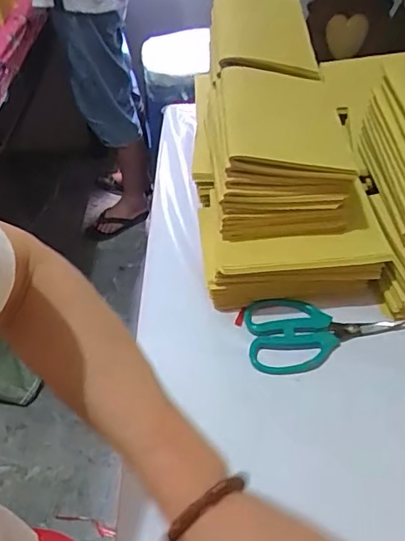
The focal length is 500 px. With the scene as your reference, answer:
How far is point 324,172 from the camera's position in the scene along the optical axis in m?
0.440

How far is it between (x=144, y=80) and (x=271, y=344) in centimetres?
145.5

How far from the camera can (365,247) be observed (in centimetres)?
47.8

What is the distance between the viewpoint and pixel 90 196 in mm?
2165

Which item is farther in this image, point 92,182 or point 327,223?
point 92,182

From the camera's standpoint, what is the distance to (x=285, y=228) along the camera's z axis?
48.4 cm

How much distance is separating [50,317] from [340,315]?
0.299 metres

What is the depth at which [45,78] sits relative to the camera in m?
1.613

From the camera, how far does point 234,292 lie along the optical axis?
497mm

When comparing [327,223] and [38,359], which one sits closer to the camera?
[38,359]

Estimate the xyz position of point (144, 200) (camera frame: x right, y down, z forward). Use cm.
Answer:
(-24.1, -28.9, 205.9)

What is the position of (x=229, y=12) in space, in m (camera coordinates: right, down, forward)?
(0.037, -0.349, 0.682)

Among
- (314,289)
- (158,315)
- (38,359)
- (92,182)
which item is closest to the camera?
(38,359)

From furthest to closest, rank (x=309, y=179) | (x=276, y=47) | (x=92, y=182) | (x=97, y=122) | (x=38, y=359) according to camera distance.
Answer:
(x=92, y=182) > (x=97, y=122) > (x=276, y=47) > (x=309, y=179) > (x=38, y=359)

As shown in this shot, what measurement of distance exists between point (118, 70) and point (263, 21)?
0.942 metres

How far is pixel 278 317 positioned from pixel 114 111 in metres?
1.357

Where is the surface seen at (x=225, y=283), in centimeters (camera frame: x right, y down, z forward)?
(2.3, 1.3, 48.5)

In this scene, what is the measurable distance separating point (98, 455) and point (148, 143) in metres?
1.094

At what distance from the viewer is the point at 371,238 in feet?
1.599

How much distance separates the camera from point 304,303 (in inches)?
20.01

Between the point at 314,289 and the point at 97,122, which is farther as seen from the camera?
the point at 97,122

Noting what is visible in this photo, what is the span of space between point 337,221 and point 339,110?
0.218 metres

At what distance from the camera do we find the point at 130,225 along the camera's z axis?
204.8cm
